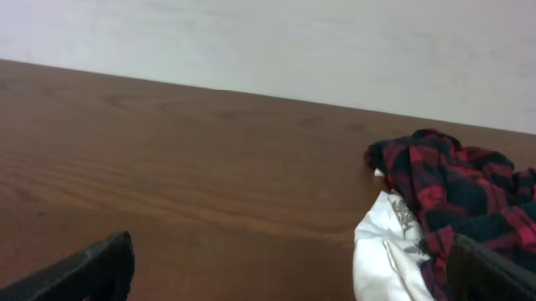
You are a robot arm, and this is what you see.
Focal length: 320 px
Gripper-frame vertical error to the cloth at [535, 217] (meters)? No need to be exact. Down 0.10 m
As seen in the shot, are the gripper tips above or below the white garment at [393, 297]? Above
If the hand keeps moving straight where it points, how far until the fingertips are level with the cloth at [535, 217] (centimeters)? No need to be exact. ~15 cm
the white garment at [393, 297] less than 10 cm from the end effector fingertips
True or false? False
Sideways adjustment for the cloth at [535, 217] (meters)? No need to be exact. Right 0.21 m
